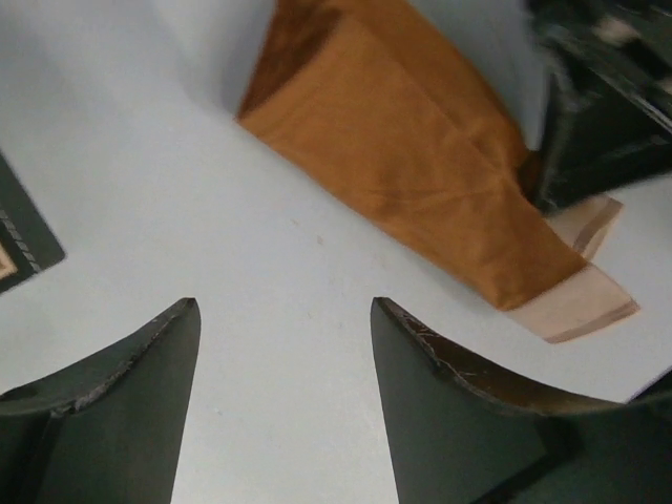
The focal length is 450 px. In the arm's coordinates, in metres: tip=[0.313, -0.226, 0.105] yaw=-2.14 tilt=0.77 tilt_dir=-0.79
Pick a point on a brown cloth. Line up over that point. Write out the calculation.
Brown cloth: at (370, 104)
Going straight down, the gripper lands at: (249, 266)
Offset right in the image ~ 0.059 m
Offset up in the image ~ 0.083 m
Image right, in the arm's axes = (cos(yaw), sin(yaw)) = (cos(-2.14), sin(-2.14)) = (-0.539, -0.842)
Image up, in the arm's axes = (-sin(yaw), cos(yaw)) = (0.842, -0.539)
Move = offset right * image right + offset up * image up = 0.059 * (-0.539, -0.842) + 0.083 * (0.842, -0.539) = (0.038, -0.094) m
New position = tip + move = (0.313, -0.226) + (0.038, -0.094) = (0.351, -0.320) m
Length of the move = sqrt(0.038**2 + (-0.094)**2) = 0.101 m
Lined up before the move (within 0.02 m)? 0.101 >= 0.02, so no
